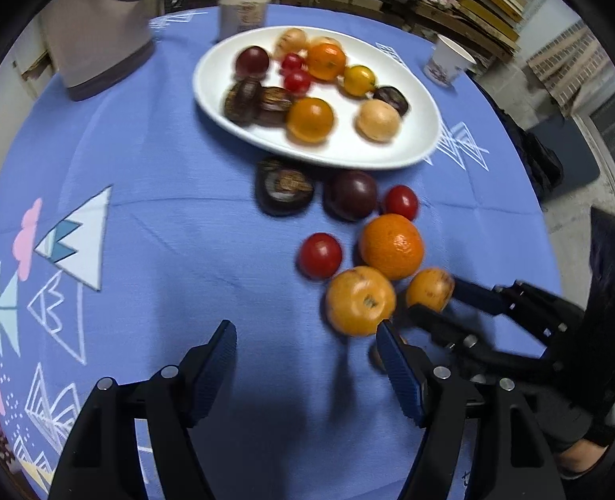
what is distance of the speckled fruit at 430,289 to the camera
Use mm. Approx. 143 mm.
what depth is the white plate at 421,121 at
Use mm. Approx. 223 mm.
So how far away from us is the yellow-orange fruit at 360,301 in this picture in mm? Approx. 139 mm.
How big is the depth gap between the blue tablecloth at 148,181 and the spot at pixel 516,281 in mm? Approx. 27 mm.
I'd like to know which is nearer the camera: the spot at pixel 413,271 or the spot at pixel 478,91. The spot at pixel 413,271.
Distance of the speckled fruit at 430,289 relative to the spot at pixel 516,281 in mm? Approx. 84 mm.
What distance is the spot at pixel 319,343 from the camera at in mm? Approx. 159 mm.
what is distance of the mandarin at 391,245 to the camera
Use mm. Approx. 148 mm.
